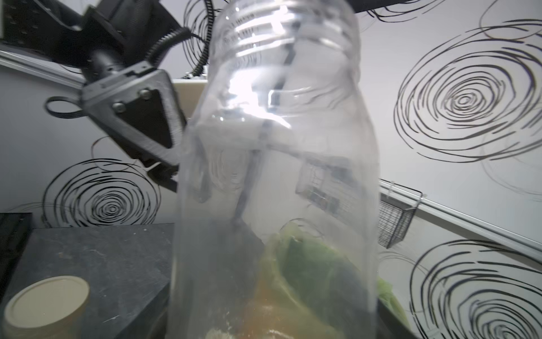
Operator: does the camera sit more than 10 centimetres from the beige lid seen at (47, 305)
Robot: yes
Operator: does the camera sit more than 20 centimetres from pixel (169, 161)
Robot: no
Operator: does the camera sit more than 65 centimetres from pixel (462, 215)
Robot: no
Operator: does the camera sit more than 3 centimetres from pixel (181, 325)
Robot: yes
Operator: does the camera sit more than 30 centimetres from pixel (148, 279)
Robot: yes
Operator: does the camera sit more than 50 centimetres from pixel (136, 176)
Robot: yes
